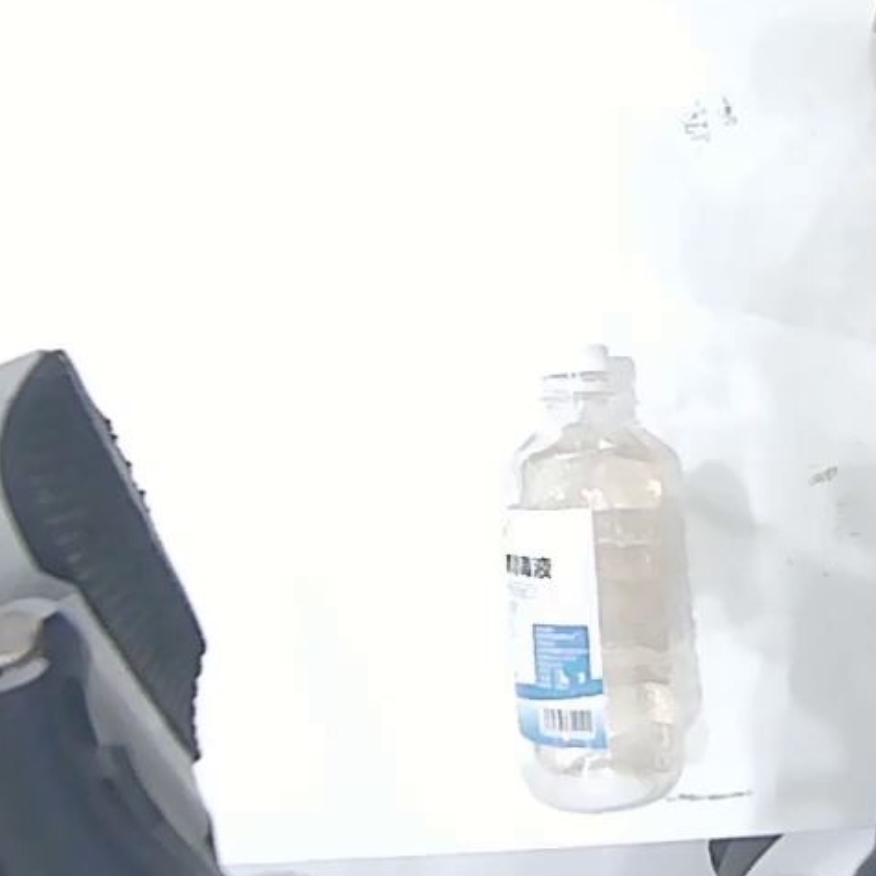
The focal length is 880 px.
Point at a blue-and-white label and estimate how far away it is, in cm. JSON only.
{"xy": [551, 542], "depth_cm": 25.4}
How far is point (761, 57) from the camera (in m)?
0.396
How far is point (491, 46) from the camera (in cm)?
42.4
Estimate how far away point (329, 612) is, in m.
0.427
